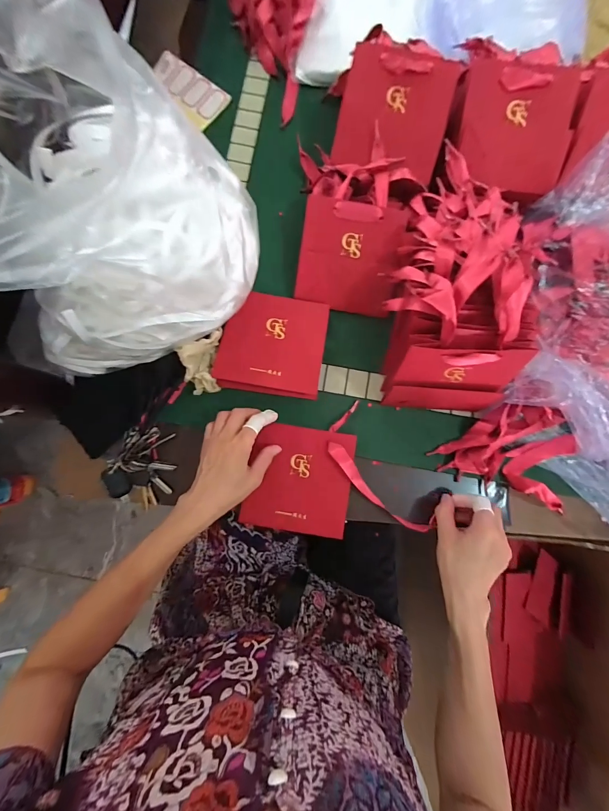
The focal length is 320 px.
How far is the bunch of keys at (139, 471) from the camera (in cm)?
44.2
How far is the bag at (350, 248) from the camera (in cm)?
45.5
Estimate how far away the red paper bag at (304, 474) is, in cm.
43.5
